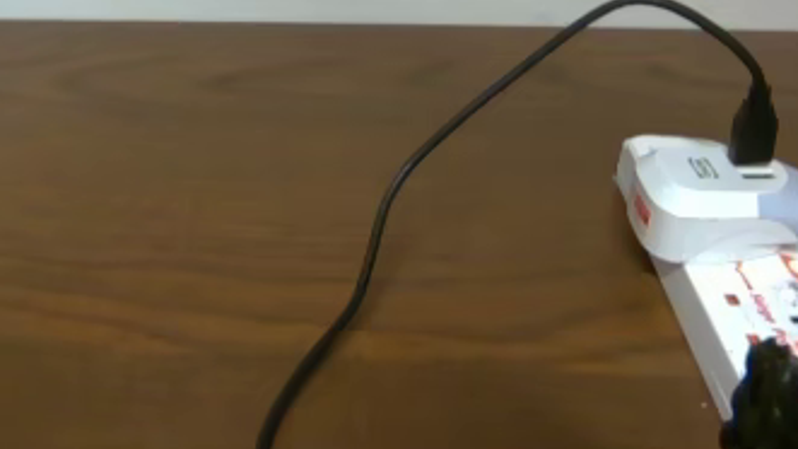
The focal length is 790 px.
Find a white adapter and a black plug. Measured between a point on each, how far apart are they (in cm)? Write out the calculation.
White adapter: pixel (722, 218), depth ≈ 32.0 cm
Black plug: pixel (753, 133), depth ≈ 32.6 cm
Gap in the image plane ≈ 3.8 cm
Depth gap = 32.6 − 32.0 = 0.6 cm
Straight-line distance = √(gap in the image plane² + depth gap²) = √(3.8² + 0.6²) = 3.8 cm
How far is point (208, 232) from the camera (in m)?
0.395
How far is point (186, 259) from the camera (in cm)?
37.7
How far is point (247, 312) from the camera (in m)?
0.344
